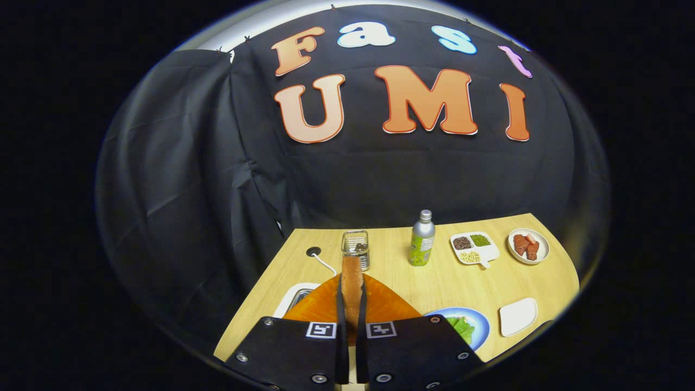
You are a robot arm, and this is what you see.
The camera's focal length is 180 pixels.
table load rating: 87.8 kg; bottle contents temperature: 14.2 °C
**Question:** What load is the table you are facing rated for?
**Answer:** The table is rated for a load of 87.8 kg.

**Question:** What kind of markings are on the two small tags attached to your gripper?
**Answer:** They have black-and-white square patterns, like fiducial markers.

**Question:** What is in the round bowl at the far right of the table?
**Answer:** Reddish-brown pieces of food

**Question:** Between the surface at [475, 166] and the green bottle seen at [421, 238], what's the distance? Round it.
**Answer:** 0.44m

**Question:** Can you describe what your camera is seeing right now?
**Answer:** A fisheye view shows my black gripper over a light wooden table with food, dishes and a bottle, in front of a black curtain with large letters on it.

